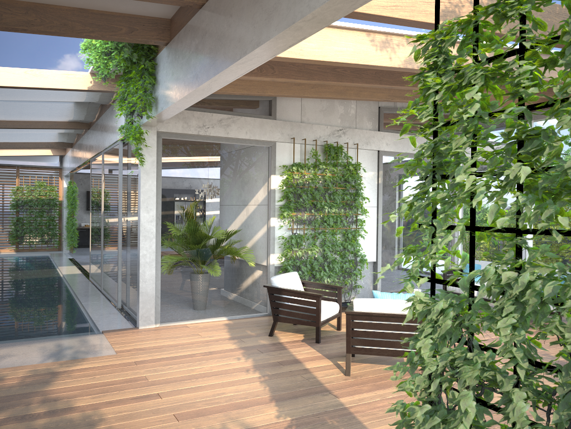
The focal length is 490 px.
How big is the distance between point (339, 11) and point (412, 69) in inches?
136

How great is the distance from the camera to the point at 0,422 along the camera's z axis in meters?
3.69

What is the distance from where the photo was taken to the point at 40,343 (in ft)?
19.2

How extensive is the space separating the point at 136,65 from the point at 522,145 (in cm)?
548

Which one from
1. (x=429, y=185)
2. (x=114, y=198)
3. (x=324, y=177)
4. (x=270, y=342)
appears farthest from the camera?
(x=114, y=198)

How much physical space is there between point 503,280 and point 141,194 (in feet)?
18.4

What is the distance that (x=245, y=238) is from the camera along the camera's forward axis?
738 cm

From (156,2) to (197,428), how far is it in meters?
3.49

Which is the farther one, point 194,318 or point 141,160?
point 194,318

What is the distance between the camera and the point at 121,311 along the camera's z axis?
7750mm

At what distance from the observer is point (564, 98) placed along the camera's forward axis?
1.58 metres

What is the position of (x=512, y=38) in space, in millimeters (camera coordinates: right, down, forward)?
(857, -663, 1871)

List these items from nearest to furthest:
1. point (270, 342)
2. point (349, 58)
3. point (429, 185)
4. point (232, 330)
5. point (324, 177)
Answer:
point (429, 185) → point (349, 58) → point (270, 342) → point (232, 330) → point (324, 177)

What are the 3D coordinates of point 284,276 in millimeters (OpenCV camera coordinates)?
(-18, 809, 6493)

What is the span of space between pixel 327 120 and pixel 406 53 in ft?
7.66

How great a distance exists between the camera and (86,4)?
4874 mm

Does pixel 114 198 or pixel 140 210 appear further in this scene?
pixel 114 198

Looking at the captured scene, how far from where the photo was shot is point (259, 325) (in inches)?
271

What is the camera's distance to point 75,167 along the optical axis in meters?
14.0

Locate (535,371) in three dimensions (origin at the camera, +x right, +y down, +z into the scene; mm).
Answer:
(824, 517, 1630)

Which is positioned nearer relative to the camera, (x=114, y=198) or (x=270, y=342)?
(x=270, y=342)

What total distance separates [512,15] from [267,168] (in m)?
5.94

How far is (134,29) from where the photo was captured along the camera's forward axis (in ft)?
17.1
